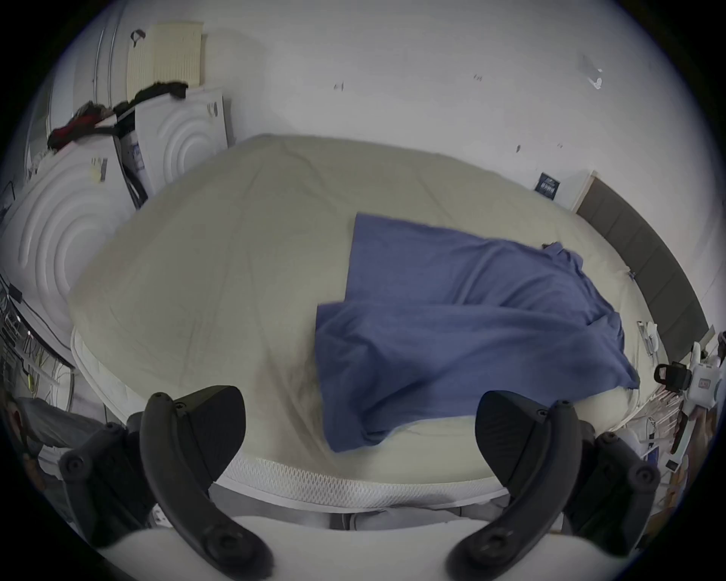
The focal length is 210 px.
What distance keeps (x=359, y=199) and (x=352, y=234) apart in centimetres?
12.1

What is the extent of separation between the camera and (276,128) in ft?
2.858

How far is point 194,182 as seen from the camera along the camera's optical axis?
0.443m

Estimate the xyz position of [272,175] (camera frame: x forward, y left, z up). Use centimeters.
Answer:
(45.9, 23.0, 29.3)

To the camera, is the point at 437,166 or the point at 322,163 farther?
the point at 437,166

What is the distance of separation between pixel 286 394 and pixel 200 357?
111 mm

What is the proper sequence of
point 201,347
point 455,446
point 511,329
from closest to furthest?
point 455,446, point 201,347, point 511,329

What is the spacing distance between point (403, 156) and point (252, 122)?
888 mm

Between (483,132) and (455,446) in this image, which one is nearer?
(455,446)

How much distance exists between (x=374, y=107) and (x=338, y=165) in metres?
0.597

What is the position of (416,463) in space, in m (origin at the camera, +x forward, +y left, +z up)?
(0.149, -0.048, -0.156)

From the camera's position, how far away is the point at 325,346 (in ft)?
0.679

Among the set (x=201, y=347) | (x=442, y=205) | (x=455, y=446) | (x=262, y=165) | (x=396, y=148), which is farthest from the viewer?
(x=396, y=148)

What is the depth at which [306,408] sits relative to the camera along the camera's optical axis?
0.174 meters

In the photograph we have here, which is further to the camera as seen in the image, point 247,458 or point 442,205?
point 442,205

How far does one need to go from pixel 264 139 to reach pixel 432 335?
3.403 feet

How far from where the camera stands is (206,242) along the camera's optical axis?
0.296 m

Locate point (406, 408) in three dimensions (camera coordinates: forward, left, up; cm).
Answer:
(17.6, -4.0, -10.8)

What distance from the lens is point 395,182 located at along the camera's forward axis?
0.488 metres

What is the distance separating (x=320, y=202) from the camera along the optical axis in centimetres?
38.7

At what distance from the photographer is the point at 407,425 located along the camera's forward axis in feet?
0.568

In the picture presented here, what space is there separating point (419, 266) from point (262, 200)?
0.331 metres

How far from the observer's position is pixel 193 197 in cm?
38.8
